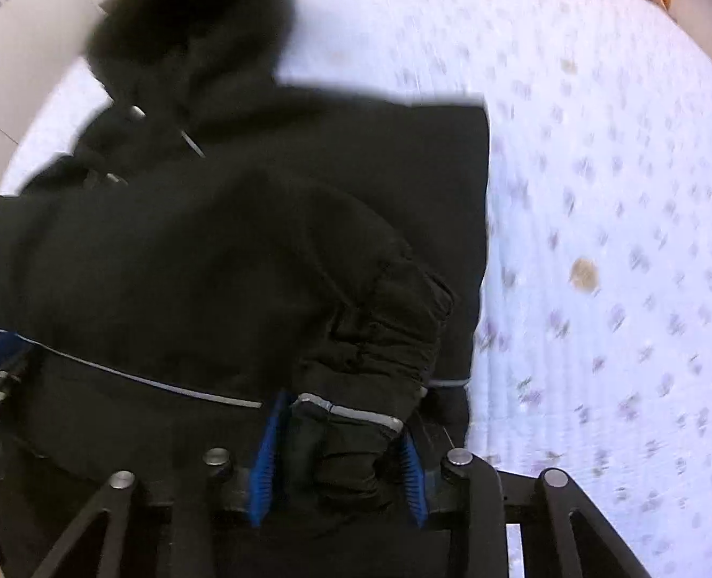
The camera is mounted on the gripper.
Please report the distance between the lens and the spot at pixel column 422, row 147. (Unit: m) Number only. 0.141
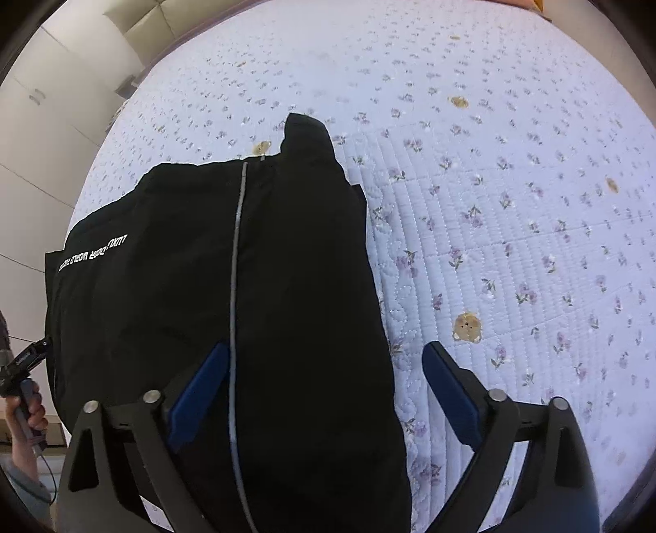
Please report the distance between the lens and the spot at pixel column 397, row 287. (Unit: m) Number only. 0.186
